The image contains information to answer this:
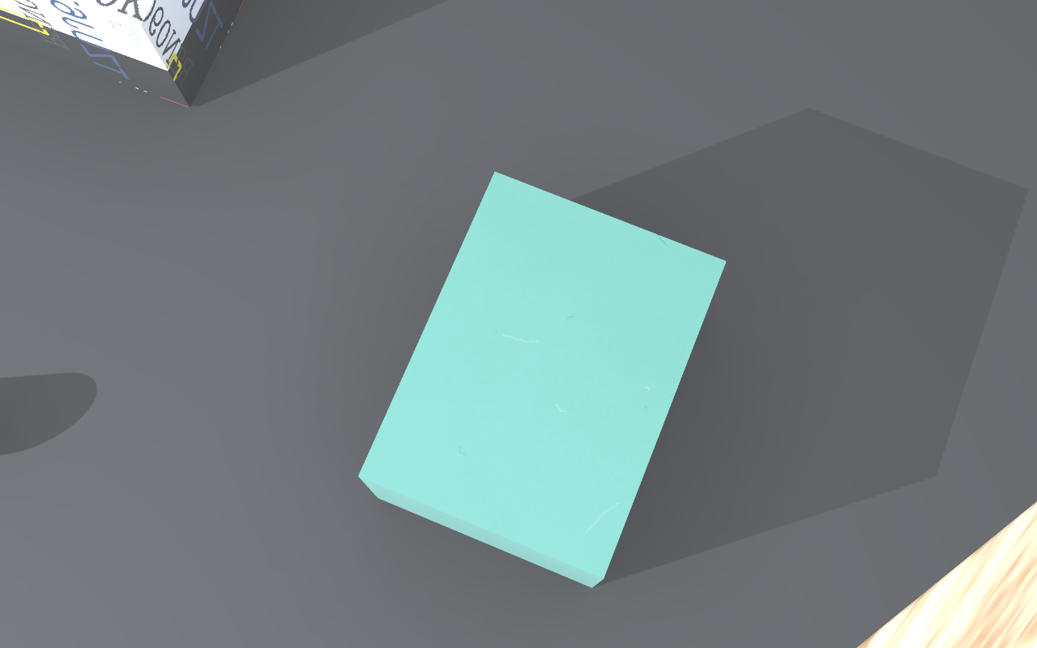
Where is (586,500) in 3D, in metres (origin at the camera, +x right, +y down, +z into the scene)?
(0.012, 0.032, 0.220)

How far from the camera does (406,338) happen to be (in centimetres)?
26.2

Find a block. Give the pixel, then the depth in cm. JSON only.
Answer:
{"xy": [543, 379], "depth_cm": 22.6}

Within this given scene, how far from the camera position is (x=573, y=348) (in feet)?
0.747

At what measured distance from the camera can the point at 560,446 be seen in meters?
0.223

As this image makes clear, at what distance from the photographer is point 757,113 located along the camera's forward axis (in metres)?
0.276

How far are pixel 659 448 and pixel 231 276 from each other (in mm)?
100

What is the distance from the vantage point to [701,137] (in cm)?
27.5

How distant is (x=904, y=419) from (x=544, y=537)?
89mm

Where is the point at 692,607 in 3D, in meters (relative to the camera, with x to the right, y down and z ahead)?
(0.036, 0.058, 0.248)

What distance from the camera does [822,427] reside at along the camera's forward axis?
10.14 inches

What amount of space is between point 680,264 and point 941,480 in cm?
7.7

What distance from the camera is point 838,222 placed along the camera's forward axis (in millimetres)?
270

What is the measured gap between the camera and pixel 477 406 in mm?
225

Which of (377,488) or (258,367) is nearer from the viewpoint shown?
(377,488)

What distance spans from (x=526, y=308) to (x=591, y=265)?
0.015 m

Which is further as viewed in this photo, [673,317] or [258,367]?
[258,367]
